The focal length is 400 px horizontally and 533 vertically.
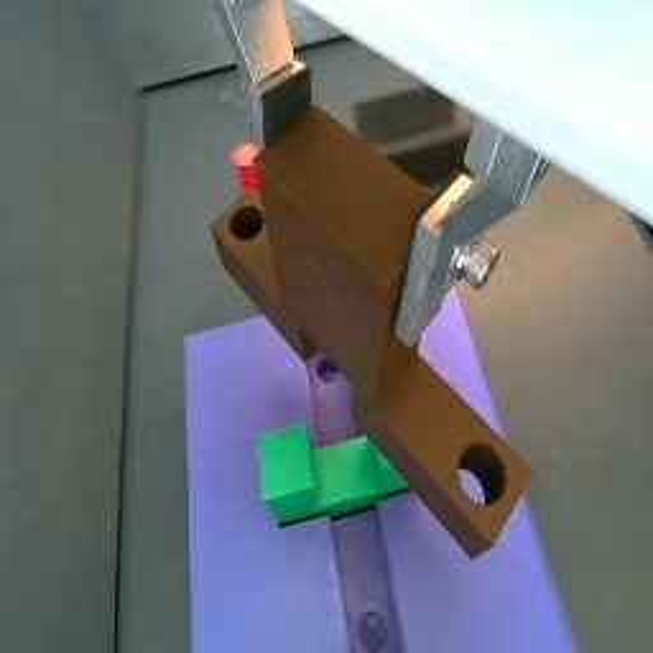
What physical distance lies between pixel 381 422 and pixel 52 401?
284 mm

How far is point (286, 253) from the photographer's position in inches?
6.85

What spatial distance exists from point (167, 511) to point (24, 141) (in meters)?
0.309

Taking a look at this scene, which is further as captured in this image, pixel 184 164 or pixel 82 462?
pixel 184 164

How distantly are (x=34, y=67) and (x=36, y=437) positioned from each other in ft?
1.046

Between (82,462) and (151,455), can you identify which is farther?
(151,455)

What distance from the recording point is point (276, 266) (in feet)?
0.626

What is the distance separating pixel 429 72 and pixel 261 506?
0.252 metres

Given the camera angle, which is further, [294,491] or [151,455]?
[151,455]

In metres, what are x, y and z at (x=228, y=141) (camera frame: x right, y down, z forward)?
(-0.115, -0.179, 0.506)

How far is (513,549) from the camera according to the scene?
258mm

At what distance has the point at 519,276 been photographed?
39.7 cm

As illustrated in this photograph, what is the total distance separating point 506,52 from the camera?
63 mm

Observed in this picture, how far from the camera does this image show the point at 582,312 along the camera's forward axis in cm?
37.6

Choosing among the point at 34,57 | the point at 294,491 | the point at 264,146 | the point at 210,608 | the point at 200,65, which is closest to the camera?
the point at 264,146

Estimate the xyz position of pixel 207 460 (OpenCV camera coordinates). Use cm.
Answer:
(-8.3, 7.3, 29.7)

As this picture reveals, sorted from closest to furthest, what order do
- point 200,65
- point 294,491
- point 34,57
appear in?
point 294,491
point 34,57
point 200,65

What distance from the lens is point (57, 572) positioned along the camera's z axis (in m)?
0.289

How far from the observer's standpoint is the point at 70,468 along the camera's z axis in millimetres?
319

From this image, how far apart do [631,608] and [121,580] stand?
0.388 meters

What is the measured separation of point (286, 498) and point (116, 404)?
21.5 centimetres

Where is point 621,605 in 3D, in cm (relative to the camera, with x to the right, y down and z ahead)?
(21.8, 15.0, 28.6)

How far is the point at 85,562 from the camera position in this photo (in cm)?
30.4
